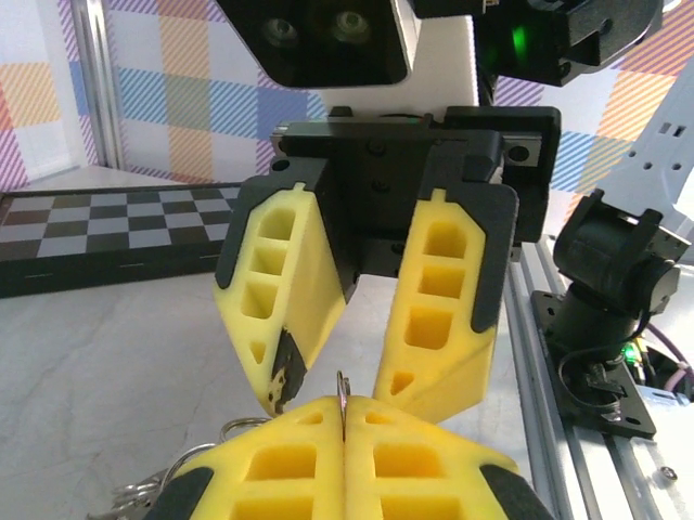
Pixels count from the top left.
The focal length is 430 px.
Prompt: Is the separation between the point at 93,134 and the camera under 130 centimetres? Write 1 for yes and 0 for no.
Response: 1

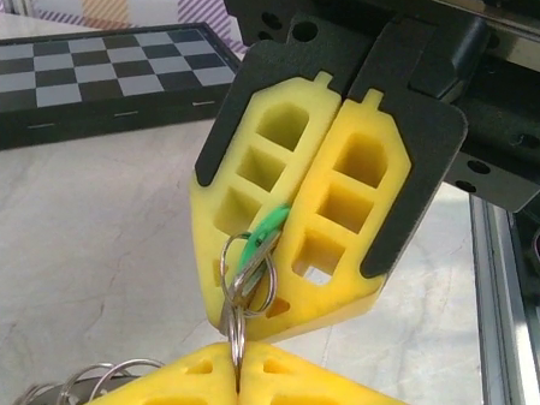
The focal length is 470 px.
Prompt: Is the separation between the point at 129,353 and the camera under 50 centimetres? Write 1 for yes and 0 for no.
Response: 1

